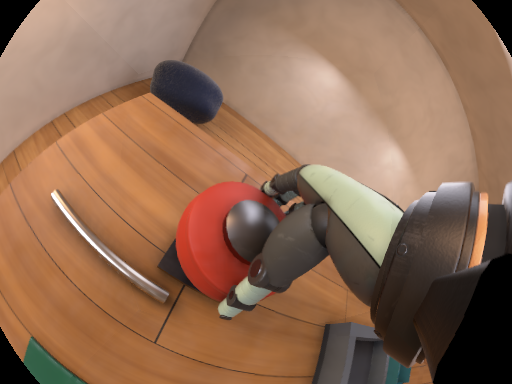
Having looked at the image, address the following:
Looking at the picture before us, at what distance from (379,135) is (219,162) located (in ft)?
6.778

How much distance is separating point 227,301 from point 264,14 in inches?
84.72

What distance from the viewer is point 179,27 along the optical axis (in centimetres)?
109.6

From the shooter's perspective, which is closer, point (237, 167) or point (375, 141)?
point (237, 167)

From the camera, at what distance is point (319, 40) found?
1.180m

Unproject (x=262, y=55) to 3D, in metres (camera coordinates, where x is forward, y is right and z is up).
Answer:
(1.451, 0.069, 1.446)

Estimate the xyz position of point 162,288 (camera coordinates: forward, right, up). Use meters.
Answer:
(0.141, -0.096, -0.099)

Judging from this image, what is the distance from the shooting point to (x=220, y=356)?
0.444 ft

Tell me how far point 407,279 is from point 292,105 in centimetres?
200.9

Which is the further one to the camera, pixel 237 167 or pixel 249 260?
pixel 237 167

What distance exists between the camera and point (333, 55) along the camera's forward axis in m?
1.240

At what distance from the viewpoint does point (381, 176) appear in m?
1.890

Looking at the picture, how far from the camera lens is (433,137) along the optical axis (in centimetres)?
126.9

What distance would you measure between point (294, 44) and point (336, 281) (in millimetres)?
1953

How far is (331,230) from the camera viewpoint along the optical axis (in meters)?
0.063

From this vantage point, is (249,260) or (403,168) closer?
(249,260)

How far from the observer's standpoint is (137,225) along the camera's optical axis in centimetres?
16.9

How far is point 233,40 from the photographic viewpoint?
1.390m

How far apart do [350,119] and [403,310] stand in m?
2.063

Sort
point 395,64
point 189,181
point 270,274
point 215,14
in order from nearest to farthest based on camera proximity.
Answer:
point 270,274
point 189,181
point 395,64
point 215,14

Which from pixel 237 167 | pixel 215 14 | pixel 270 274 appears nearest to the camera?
pixel 270 274

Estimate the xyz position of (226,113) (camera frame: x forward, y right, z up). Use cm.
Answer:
(182.9, -33.6, 89.4)

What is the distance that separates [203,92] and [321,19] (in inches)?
54.96
